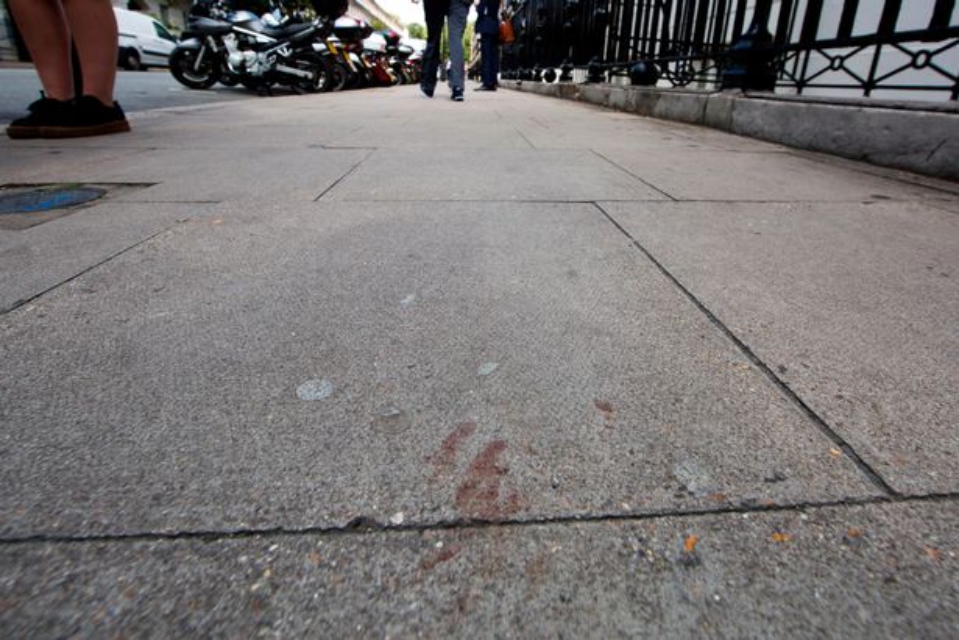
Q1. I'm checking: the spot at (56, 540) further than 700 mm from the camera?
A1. no

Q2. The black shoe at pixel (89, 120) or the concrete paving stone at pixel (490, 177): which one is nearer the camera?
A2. the concrete paving stone

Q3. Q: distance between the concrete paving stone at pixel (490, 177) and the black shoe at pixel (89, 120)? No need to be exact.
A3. 1179 mm

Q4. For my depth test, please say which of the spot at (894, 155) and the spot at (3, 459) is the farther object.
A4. the spot at (894, 155)

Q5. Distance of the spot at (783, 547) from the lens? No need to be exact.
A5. 517 mm

